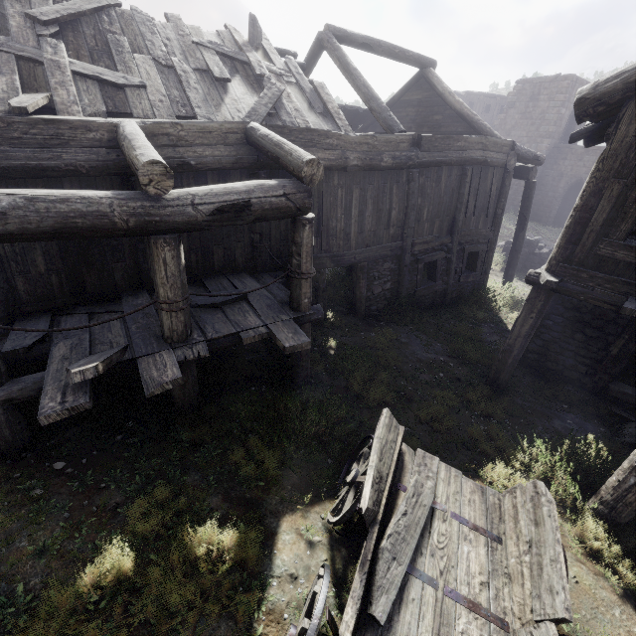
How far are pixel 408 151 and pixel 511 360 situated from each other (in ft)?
20.0

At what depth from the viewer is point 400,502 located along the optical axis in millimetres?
3637

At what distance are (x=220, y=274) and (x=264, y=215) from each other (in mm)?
2726

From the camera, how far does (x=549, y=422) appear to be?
23.5ft

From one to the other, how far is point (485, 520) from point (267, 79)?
394 inches

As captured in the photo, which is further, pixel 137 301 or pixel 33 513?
pixel 137 301

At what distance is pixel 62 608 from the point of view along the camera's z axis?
9.54 feet

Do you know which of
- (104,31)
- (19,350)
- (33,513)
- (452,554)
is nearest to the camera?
(452,554)

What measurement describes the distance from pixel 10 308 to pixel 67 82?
4198 millimetres

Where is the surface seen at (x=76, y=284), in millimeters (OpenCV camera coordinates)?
(-4530, -623, 5953)

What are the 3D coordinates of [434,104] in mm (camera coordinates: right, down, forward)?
(4736, -8646, 12898)

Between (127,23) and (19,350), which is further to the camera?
(127,23)

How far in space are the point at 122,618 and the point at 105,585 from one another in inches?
13.3

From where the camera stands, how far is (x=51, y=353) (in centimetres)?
469

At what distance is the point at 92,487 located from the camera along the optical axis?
4.06 m

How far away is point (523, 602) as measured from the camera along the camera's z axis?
3.00 m

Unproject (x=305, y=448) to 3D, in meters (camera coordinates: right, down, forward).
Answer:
(-0.21, 2.21, 5.38)

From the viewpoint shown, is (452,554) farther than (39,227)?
No

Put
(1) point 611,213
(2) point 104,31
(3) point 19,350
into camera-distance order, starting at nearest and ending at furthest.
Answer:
(3) point 19,350 → (1) point 611,213 → (2) point 104,31

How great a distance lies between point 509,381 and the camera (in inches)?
331

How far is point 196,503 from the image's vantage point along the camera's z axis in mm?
4023

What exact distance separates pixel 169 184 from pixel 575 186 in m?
36.2

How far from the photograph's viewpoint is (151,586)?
10.2 feet
